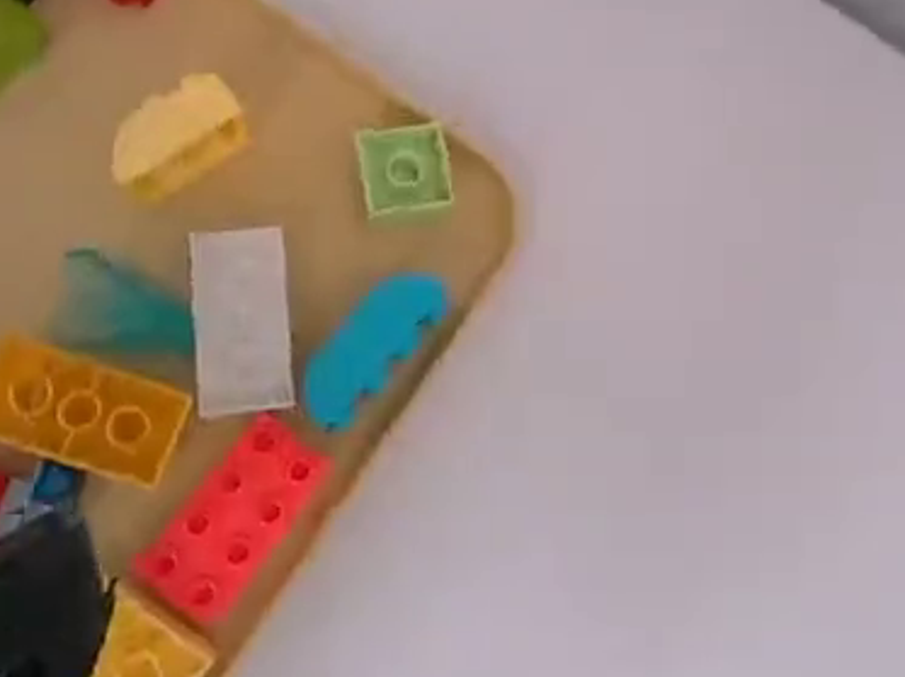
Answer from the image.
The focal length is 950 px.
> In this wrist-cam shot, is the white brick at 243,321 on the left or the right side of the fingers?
Left.
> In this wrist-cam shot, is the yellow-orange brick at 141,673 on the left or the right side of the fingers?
Left.
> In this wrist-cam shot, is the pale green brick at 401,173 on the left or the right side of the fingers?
Left.
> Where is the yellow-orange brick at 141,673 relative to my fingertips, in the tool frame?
Left: 126 mm / down: 183 mm / forward: 128 mm.
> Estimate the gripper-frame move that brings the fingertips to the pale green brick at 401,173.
Left: 55 mm / down: 69 mm / forward: 251 mm.
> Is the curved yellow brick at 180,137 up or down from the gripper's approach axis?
Down.
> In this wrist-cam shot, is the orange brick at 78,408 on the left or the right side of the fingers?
Left.
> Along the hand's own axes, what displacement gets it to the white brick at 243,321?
Left: 107 mm / down: 107 mm / forward: 210 mm.
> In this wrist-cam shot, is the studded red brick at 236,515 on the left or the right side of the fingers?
Left.
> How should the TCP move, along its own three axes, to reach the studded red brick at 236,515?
Left: 105 mm / down: 157 mm / forward: 169 mm.
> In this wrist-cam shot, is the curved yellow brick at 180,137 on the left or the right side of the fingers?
Left.
